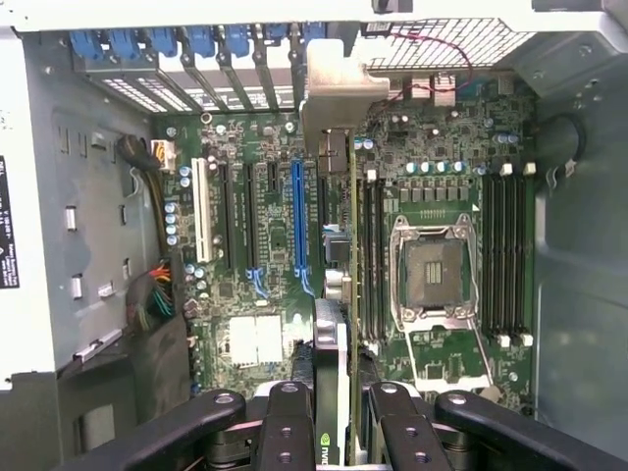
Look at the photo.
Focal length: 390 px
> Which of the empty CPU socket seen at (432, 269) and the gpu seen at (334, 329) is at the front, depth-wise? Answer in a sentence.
Of the empty CPU socket seen at (432, 269) and the gpu seen at (334, 329), the lower depth value goes to the gpu.
